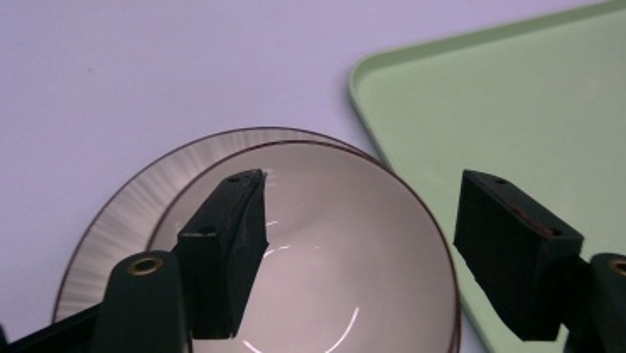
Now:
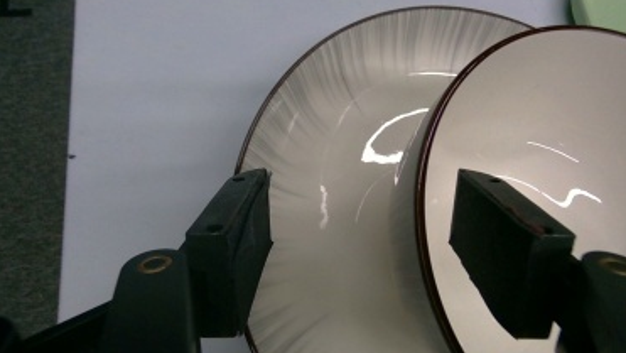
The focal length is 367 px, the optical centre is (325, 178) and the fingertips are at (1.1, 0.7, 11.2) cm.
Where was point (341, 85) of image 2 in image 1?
[156, 206]
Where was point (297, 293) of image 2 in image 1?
out of view
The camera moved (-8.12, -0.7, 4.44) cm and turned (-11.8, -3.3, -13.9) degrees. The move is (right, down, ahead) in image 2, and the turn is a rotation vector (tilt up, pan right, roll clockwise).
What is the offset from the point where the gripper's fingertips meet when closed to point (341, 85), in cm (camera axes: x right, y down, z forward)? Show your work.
Same point in image 1: (156, 206)
Lens distortion: small
With the camera's turn undone = (156, 206) rotated by (11.8, 3.3, 13.9) degrees = (186, 92)
Shift in x = 186 − 341 = -155 px
Pixels from centre = 186 − 325 = -139 px
Depth = (focal length × move right − pixels from centre × move ahead) ÷ shift = (367 × (-8.12) − (-139) × 4.44) ÷ (-155) = (-2980.04 − (-617.16)) ÷ (-155) = -2362.88 ÷ (-155) = 15.2 cm
Right of the camera = (x − centre x) × depth ÷ focal length = (341 − 325) × 15.2 ÷ 367 = 0.7 cm
Down from the camera = (y − centre y) × depth ÷ focal length = (85 − 178) × 15.2 ÷ 367 = -3.9 cm
From the fingertips = (right, down, depth) − fingertips = (0.7, -3.9, 15.2) − (1.1, 0.7, 11.2) = (-0.4, -4.6, 4.0) cm
Is that point where the fingertips would close? no
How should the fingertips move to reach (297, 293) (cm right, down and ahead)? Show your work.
Same point in image 1: out of view, so can't triangulate
Depth ≈ 13.4 cm
Right of the camera = (x − centre x) × depth ÷ focal length = (297 − 325) × 13.4 ÷ 367 = -1.0 cm
Down from the camera = (y − centre y) × depth ÷ focal length = (293 − 178) × 13.4 ÷ 367 = 4.2 cm
From the fingertips = (right, down, depth) − fingertips = (-1.0, 4.2, 13.4) − (1.1, 0.7, 11.2) = (-2.1, 3.5, 2.2) cm
Is that point where the fingertips would close? no
